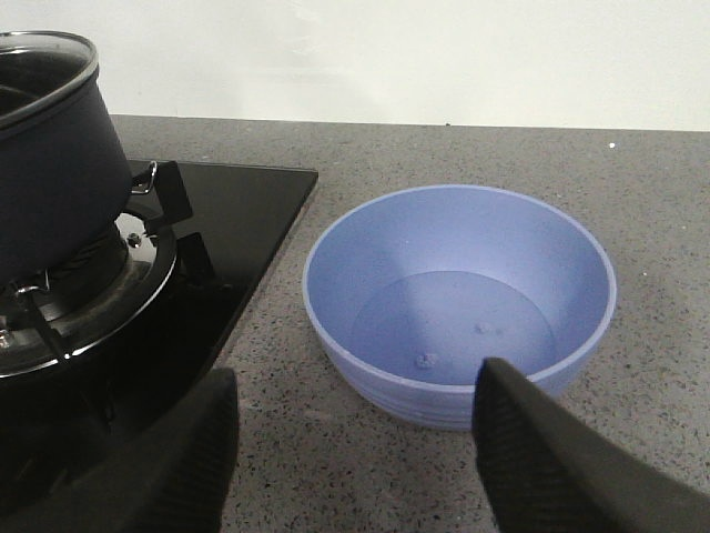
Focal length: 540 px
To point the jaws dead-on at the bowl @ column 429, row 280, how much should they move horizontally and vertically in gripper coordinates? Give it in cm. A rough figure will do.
right 5 cm; down 6 cm

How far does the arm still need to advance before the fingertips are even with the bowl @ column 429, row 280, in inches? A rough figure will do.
8 in

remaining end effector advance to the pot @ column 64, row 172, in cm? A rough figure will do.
20 cm

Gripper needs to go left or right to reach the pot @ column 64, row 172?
left

